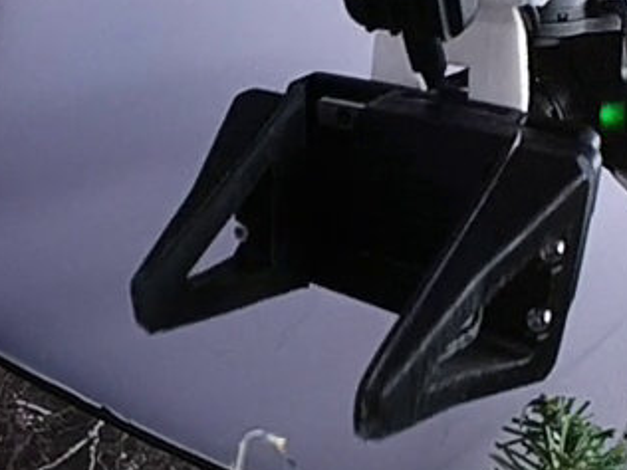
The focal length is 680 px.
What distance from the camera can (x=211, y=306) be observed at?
0.193m

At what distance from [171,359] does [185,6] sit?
384mm

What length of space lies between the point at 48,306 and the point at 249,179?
0.635 metres

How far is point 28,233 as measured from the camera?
721 mm

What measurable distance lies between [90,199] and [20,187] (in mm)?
87

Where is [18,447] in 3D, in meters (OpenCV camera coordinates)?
(-0.281, 0.209, 0.596)

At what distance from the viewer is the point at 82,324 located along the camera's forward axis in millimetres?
749

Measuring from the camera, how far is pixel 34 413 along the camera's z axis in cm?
64.9

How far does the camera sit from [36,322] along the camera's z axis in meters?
0.756

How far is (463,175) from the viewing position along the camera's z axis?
18.7 cm

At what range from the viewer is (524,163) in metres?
0.165

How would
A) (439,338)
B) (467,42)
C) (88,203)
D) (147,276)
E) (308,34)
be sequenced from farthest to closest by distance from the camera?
(88,203)
(308,34)
(467,42)
(147,276)
(439,338)

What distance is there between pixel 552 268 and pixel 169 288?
0.328 ft

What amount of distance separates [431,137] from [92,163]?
567 millimetres

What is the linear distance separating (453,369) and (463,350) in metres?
0.014

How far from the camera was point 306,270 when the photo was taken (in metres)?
0.231

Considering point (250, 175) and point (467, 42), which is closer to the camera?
point (250, 175)

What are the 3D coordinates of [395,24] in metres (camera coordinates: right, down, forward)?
(0.024, -0.060, 0.188)

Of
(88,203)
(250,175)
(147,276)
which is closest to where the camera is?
(147,276)

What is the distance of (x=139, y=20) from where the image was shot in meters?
0.636

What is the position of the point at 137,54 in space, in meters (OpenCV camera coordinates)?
(-0.173, -0.180, 0.647)

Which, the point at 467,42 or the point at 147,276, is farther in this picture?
the point at 467,42

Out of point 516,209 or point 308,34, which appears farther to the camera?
point 308,34
